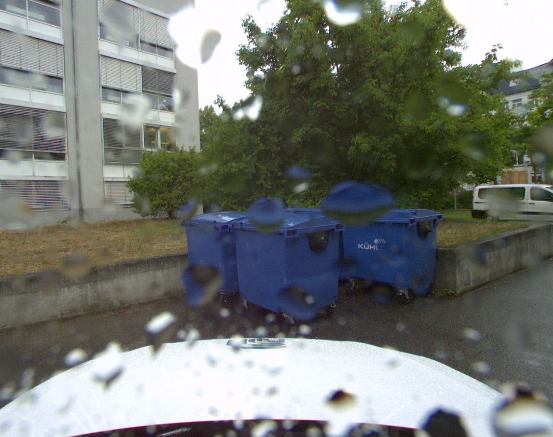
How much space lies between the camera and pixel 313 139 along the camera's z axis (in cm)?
879

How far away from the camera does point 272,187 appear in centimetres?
1020

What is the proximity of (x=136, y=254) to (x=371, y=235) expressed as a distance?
4.00 meters

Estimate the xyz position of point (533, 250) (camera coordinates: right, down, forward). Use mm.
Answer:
(5418, 665, 8020)

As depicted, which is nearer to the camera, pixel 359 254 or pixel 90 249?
pixel 359 254

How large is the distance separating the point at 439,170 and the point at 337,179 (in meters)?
2.73

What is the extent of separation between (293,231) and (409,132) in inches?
201

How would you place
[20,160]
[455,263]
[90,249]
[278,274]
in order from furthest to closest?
[20,160]
[90,249]
[455,263]
[278,274]

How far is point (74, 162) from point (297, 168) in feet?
38.4

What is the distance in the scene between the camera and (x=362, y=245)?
544cm

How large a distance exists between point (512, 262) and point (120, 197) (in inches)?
637

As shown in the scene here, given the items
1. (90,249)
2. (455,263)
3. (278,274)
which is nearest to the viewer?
(278,274)

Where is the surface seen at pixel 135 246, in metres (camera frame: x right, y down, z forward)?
(-2.89, 0.57, 7.06)

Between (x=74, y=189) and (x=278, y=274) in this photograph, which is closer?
(x=278, y=274)

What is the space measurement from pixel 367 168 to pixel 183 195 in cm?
820

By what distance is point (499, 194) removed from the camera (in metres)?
17.8

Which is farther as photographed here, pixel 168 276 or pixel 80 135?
pixel 80 135

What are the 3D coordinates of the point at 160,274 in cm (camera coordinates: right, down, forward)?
(-186, 88, 559)

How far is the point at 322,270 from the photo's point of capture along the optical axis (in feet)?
14.6

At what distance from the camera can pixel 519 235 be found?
24.4 feet

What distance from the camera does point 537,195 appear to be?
17.1 metres

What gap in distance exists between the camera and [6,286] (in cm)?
421

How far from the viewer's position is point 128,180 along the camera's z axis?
695 inches
